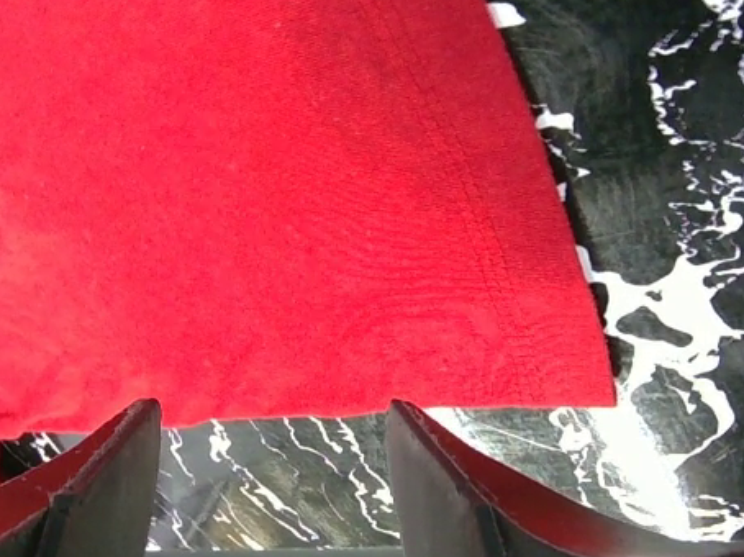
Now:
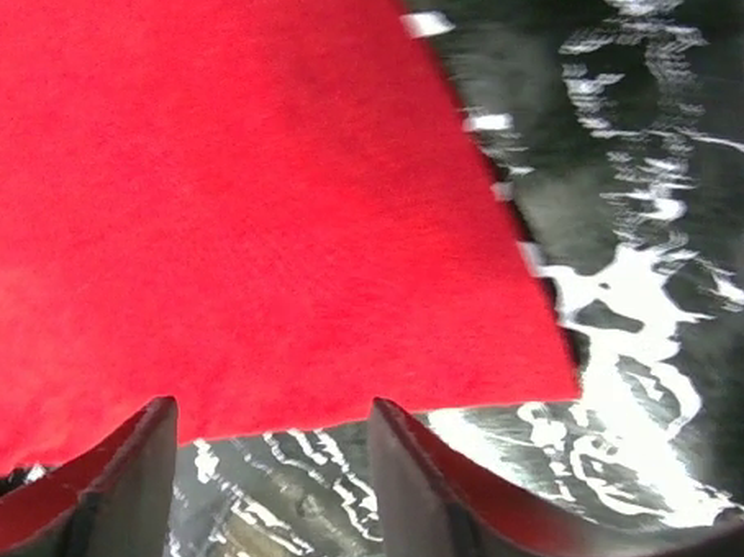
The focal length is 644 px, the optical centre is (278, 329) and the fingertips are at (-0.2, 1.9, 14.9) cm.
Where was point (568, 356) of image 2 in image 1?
[609, 364]
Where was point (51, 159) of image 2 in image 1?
[94, 126]
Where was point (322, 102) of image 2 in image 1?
[385, 87]
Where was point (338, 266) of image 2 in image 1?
[382, 255]
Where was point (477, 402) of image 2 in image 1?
[510, 402]
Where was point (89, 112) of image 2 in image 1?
[140, 80]
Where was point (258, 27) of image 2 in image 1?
[328, 4]
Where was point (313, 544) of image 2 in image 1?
[319, 531]
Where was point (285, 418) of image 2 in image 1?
[309, 405]
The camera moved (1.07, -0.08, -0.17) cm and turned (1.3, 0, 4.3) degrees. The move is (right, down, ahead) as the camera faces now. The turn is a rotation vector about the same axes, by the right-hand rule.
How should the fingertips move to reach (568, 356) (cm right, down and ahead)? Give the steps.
In image 1: (609, 364)
Lens distortion: small
Corrected for the turn = (609, 364) rotated by (-1.3, 0, -4.3) degrees = (612, 354)
Shift in x = 612 − 568 = 44 px
Pixels from centre = 612 − 278 = 334 px
Depth = (focal length × move right − pixels from centre × move ahead) ÷ shift = (644 × 1.07 − 334 × (-0.17)) ÷ 44 = (689.08 − (-56.78)) ÷ 44 = 745.86 ÷ 44 = 17.0 cm
Right of the camera = (x − centre x) × depth ÷ focal length = (568 − 278) × 17.0 ÷ 644 = 7.7 cm
Down from the camera = (y − centre y) × depth ÷ focal length = (356 − 329) × 17.0 ÷ 644 = 0.7 cm
From the fingertips = (right, down, depth) − fingertips = (7.7, 0.7, 17.0) − (-0.2, 1.9, 14.9) = (7.9, -1.2, 2.1) cm
If I closed now, would that point be between the fingertips? no
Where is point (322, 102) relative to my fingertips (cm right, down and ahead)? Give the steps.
In image 1: (385, 87)
Lens distortion: small
Corrected for the turn = (385, 87) rotated by (-1.3, 0, -4.3) degrees = (366, 96)
Shift in x = 366 − 322 = 44 px
Pixels from centre = 366 − 278 = 88 px
Depth = (focal length × move right − pixels from centre × move ahead) ÷ shift = (644 × 1.07 − 88 × (-0.17)) ÷ 44 = (689.08 − (-14.96)) ÷ 44 = 704.04 ÷ 44 = 16.0 cm
Right of the camera = (x − centre x) × depth ÷ focal length = (322 − 278) × 16.0 ÷ 644 = 1.1 cm
Down from the camera = (y − centre y) × depth ÷ focal length = (102 − 329) × 16.0 ÷ 644 = -5.6 cm
From the fingertips = (right, down, depth) − fingertips = (1.1, -5.6, 16.0) − (-0.2, 1.9, 14.9) = (1.3, -7.5, 1.1) cm
If I closed now, would that point be between the fingertips? no
